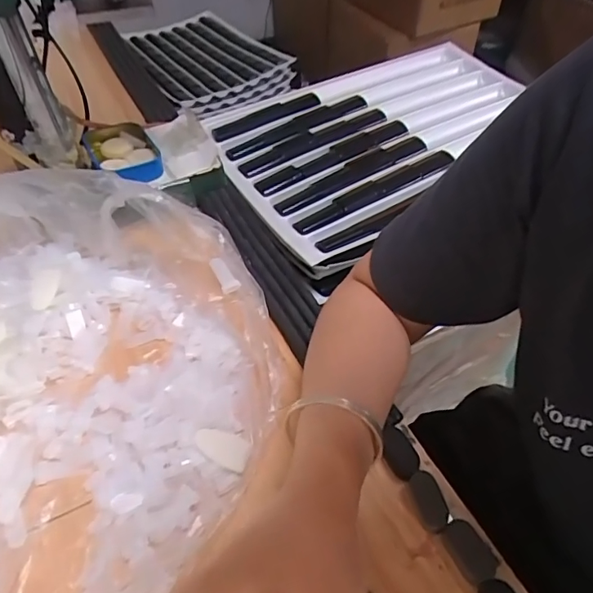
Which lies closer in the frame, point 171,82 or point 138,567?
point 138,567

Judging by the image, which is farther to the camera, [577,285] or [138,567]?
[138,567]

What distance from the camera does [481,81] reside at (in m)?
0.871

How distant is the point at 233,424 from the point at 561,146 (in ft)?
0.939

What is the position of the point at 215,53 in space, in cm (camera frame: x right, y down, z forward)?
(-20.2, -60.5, 121.0)

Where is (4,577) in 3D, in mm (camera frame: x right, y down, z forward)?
(-190, 183, 316)

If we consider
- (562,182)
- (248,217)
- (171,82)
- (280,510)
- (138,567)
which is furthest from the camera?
(171,82)

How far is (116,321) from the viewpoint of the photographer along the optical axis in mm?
458

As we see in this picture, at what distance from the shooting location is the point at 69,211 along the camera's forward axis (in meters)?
0.462

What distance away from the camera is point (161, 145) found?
577 mm

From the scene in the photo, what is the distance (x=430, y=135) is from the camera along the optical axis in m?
0.714

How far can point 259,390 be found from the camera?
0.395 m

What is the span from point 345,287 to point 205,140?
311mm

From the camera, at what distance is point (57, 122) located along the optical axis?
49.1 cm

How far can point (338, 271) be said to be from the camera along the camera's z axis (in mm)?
576

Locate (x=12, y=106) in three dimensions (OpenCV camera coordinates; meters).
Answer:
(-0.291, -0.195, 0.498)

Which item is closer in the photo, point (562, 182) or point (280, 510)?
point (280, 510)

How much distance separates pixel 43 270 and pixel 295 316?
0.241 m

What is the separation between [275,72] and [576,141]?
4.083 feet

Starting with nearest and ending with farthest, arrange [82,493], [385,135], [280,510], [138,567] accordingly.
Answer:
1. [280,510]
2. [138,567]
3. [82,493]
4. [385,135]

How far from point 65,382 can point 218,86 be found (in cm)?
99.3

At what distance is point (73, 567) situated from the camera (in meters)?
0.321

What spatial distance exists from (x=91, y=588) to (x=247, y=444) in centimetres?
13.2
